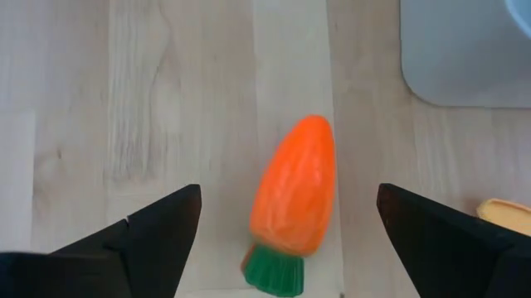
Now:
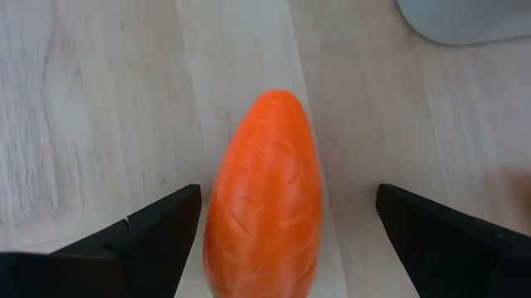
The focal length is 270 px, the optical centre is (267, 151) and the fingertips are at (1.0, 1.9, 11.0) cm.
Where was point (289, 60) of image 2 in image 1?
[325, 97]
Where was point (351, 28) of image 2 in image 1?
[369, 82]
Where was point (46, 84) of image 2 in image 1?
[155, 86]
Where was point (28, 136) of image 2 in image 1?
[135, 119]
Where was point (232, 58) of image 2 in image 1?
[287, 89]
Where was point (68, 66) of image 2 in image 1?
[172, 76]
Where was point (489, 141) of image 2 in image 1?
[454, 171]
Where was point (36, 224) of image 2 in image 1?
[127, 182]
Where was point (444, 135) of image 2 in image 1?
[424, 163]
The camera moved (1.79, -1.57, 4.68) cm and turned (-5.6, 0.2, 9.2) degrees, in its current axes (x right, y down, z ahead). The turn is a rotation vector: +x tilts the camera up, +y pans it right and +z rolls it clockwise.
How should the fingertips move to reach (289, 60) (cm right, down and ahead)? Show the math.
Same point in image 1: (325, 97)
Lens distortion: small
Without the rotation = (325, 97) rotated by (5.6, -0.2, -9.2) degrees = (314, 60)
Parallax in x = 314 - 289 = 25 px
Pixels from centre = 314 - 267 = 47 px
Depth = (focal length * move right - pixels from centre * move ahead) / parallax = (270 * 1.79 - 47 * 4.68) / 25 = (483.3 - 219.96) / 25 = 263.34 / 25 = 10.5 cm
Right of the camera = (x - centre x) * depth / focal length = (289 - 267) * 10.5 / 270 = 0.9 cm
Down from the camera = (y - centre y) * depth / focal length = (60 - 151) * 10.5 / 270 = -3.5 cm
From the fingertips = (right, down, depth) - fingertips = (0.9, -3.5, 10.5) - (1.0, 1.9, 11.0) = (-0.1, -5.4, -0.5) cm
Would closing now pinch that exact spot? no
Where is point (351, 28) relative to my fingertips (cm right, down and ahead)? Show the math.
Same point in image 1: (369, 82)
Lens distortion: small
Without the rotation = (369, 82) rotated by (5.6, -0.2, -9.2) degrees = (356, 37)
Parallax in y = 37 - 28 = 9 px, too small to triangulate
Depth ≈ 10.7 cm
Right of the camera = (x - centre x) * depth / focal length = (351 - 267) * 10.7 / 270 = 3.3 cm
Down from the camera = (y - centre y) * depth / focal length = (28 - 151) * 10.7 / 270 = -4.9 cm
From the fingertips = (right, down, depth) - fingertips = (3.3, -4.9, 10.7) - (1.0, 1.9, 11.0) = (2.3, -6.8, -0.3) cm
Would closing now pinch that exact spot? no
